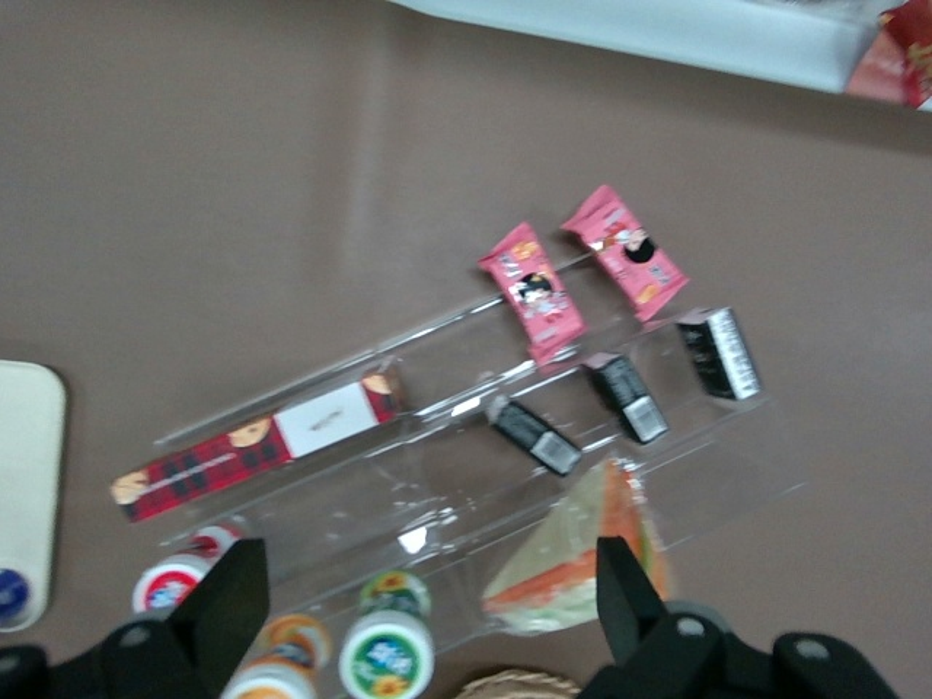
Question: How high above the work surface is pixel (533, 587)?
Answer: 19.6 cm

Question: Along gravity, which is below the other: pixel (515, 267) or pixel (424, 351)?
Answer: Pixel (424, 351)

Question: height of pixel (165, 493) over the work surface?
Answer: 11.0 cm

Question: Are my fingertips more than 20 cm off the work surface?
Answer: Yes

